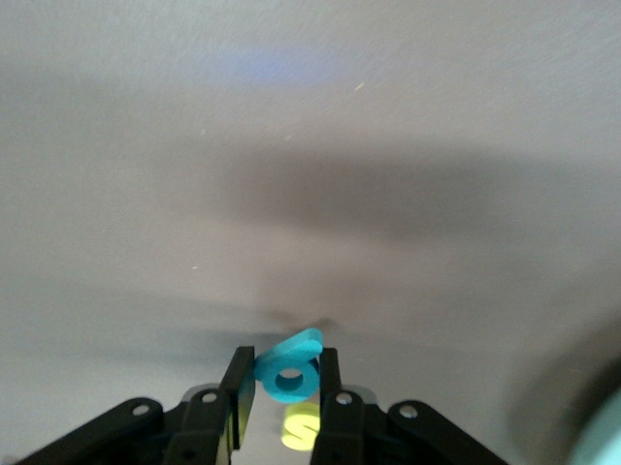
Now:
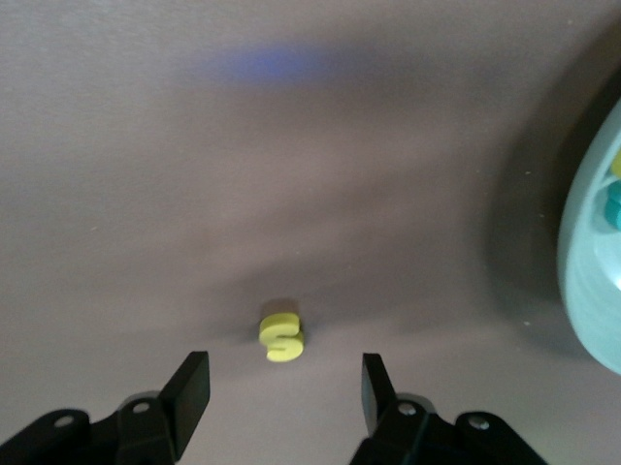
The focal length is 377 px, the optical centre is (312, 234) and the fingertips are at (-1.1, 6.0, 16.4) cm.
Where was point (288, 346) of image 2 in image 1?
[306, 437]
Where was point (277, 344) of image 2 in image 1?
[298, 432]
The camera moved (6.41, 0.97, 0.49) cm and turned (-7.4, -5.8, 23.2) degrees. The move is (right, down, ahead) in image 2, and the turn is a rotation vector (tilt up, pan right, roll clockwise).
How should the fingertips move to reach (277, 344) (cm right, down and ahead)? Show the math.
Match in image 1: (298, 432)
Lens distortion: small
Without the rotation = (298, 432) rotated by (7.4, 5.8, -23.2) degrees = (401, 359)
Disparity in x = 401 − 277 = 124 px
Pixels from centre = 401 − 312 = 89 px
Depth = (focal length × move right − pixels from centre × move ahead) ÷ disparity = (377 × 6.41 − 89 × 0.49) ÷ 124 = (2416.57 − 43.61) ÷ 124 = 2372.96 ÷ 124 = 19.1 cm
Right of the camera = (x − centre x) × depth ÷ focal length = (277 − 312) × 19.1 ÷ 377 = -1.8 cm
Down from the camera = (y − centre y) × depth ÷ focal length = (344 − 234) × 19.1 ÷ 377 = 5.6 cm
Offset = (right, down, depth) − fingertips = (-1.8, 5.6, 19.1) − (-1.1, 6.0, 16.4) = (-0.7, -0.4, 2.7) cm
Between the fingers? no
